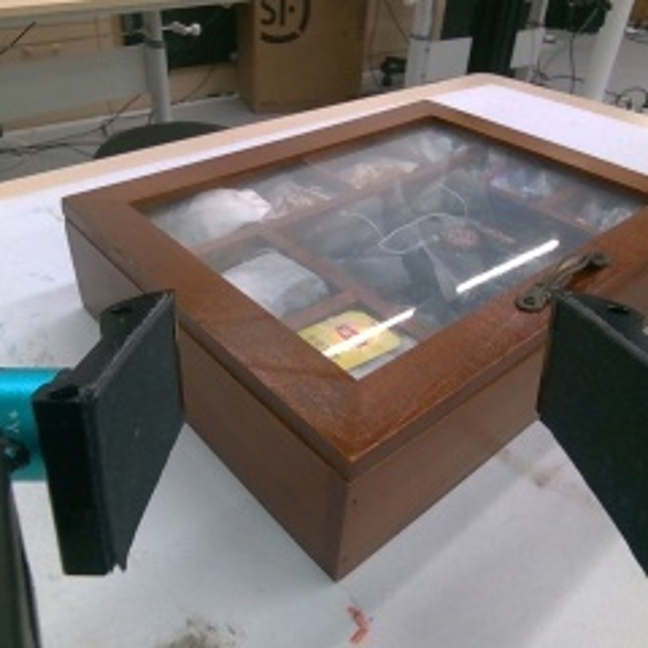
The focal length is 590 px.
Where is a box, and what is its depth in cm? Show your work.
Location: (301, 33)
Opposite edges: (238, 56), (363, 56)
Size in the image = 363 - 238 = 125 px
Real size ≈ 57.5 cm
Depth = focal length × real size / size in the image = 590 × 57.5 / 125 = 271.4 cm
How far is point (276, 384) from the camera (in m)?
0.178
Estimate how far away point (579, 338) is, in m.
0.097
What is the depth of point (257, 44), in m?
2.479
